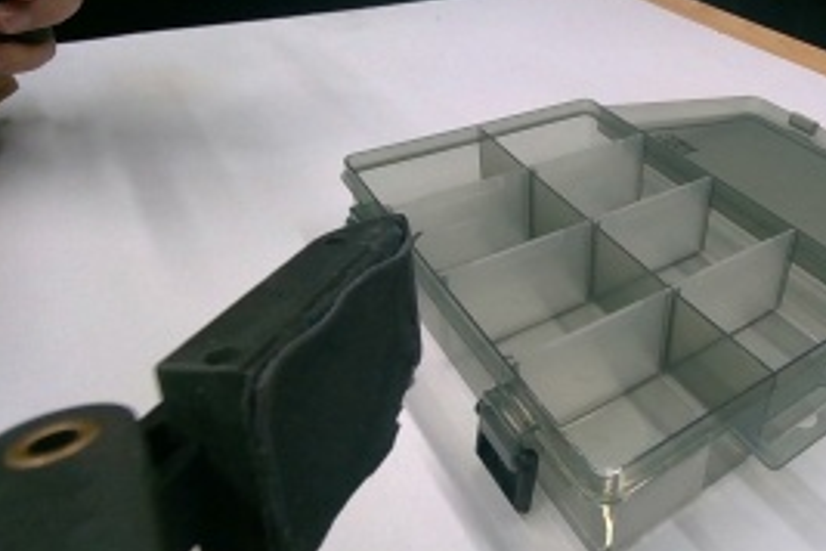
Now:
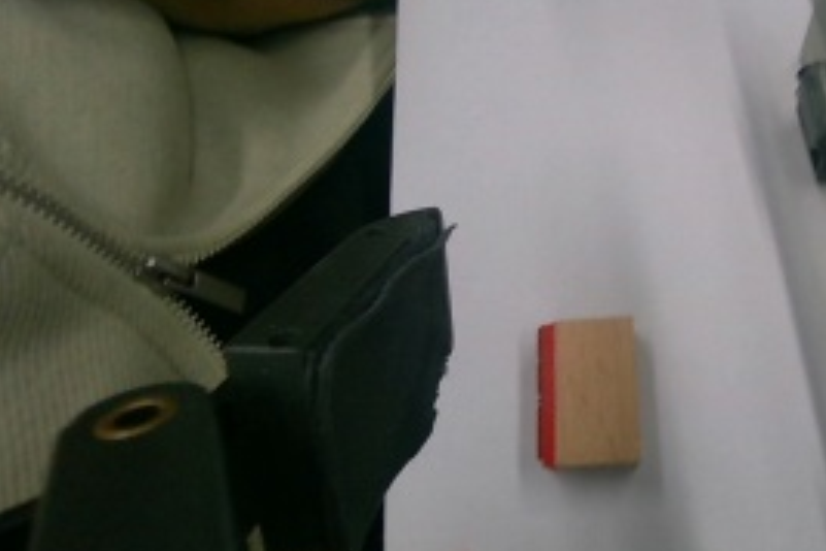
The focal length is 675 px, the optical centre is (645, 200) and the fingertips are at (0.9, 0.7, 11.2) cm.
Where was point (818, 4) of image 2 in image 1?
[353, 189]
